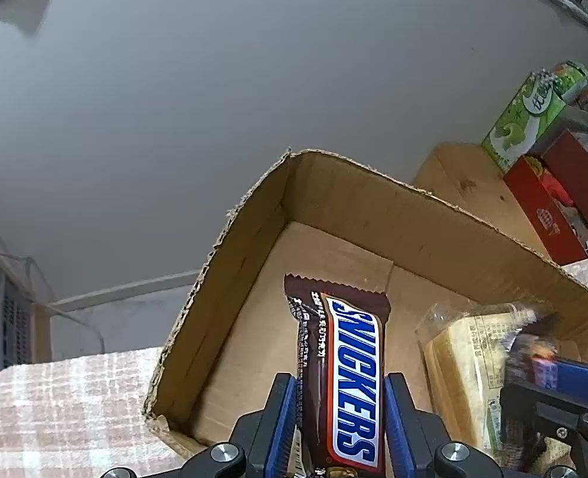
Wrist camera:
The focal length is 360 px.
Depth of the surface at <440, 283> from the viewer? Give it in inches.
9.4
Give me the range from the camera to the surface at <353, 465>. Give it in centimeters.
8.9
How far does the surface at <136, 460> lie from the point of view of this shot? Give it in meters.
0.154
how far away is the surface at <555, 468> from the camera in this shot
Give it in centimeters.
5.4
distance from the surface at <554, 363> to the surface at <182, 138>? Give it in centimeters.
57.8
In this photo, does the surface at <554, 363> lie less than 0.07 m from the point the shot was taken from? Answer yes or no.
No
